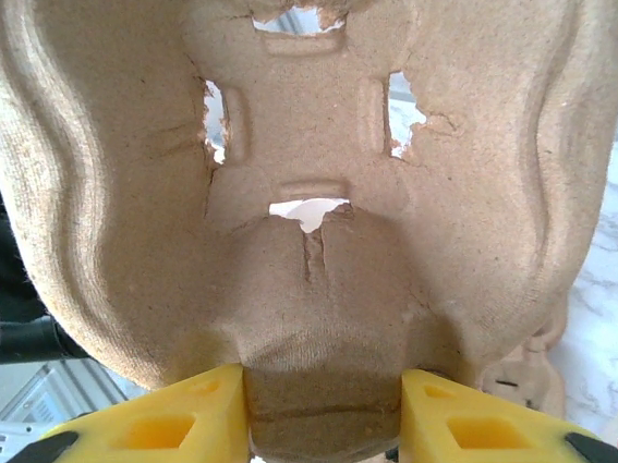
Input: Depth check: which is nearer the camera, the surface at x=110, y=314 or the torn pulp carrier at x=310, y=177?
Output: That's the surface at x=110, y=314.
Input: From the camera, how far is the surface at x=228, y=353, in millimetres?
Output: That's 90 millimetres.
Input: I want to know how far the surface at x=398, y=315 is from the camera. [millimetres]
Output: It's roughly 89 millimetres from the lens.
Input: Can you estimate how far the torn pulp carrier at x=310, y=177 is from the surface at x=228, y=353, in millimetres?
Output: Approximately 46 millimetres.
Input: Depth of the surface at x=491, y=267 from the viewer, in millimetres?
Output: It's roughly 86 millimetres from the lens.
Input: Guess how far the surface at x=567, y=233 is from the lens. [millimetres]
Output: Depth: 77 millimetres.
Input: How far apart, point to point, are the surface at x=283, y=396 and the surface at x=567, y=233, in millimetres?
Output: Around 62 millimetres, point to point.
